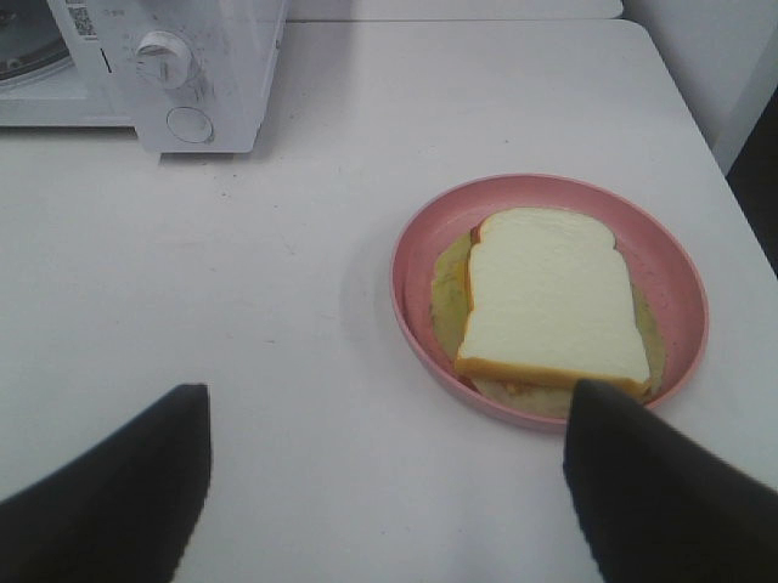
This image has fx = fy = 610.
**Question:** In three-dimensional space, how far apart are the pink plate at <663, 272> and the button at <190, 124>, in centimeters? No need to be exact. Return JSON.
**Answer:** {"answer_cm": 38}

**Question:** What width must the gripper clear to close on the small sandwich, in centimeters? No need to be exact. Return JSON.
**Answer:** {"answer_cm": 10}

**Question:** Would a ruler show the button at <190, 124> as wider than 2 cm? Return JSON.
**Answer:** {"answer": true}

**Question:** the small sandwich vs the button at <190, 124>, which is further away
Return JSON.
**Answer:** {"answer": "button"}

